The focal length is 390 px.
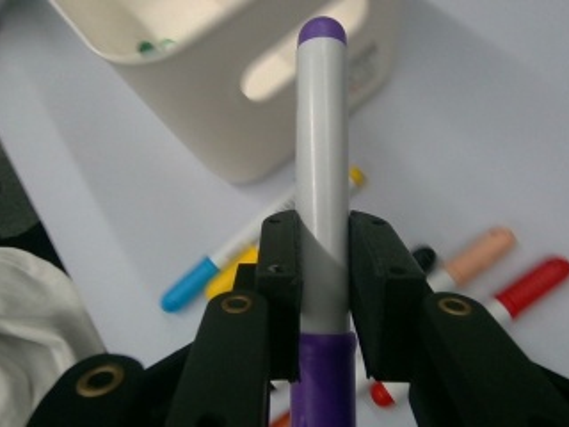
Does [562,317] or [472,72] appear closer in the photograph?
[562,317]

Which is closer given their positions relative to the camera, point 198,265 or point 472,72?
point 198,265

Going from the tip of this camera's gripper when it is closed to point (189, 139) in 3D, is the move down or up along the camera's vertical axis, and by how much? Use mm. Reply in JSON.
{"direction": "up", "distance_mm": 50}

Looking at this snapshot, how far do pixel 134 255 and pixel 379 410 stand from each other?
20.4 cm

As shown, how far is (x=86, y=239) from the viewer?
1.025ft

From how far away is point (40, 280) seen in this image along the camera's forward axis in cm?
42.5

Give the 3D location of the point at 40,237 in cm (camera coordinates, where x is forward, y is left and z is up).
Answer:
(50.4, 32.1, -3.2)

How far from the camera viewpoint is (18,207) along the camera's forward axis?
124.5cm

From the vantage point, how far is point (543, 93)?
10.74 inches

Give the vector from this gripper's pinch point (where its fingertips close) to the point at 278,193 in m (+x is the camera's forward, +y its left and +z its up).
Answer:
(0.178, 0.013, 0.022)

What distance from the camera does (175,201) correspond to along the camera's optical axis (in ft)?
1.008

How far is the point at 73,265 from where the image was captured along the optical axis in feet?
1.005

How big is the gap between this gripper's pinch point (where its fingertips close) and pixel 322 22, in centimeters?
6.3

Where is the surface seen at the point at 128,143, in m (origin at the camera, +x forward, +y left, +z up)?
(0.340, 0.137, 0.062)

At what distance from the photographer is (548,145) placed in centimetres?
25.9

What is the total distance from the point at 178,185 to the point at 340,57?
22.5cm

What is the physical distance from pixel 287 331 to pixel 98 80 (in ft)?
1.259

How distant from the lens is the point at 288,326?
75mm

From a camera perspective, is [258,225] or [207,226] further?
[207,226]

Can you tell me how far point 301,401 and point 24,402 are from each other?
1.232 feet

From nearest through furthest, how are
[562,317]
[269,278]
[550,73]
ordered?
[269,278]
[562,317]
[550,73]

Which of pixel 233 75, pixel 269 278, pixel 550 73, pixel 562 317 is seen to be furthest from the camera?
pixel 550 73

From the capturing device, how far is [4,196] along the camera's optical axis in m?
1.277

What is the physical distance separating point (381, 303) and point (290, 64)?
28.6cm

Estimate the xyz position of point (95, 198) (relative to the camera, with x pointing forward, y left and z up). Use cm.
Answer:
(32.6, 16.0, 1.3)

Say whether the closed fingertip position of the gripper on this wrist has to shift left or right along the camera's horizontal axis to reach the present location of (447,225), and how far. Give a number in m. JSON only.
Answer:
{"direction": "right", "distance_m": 0.099}
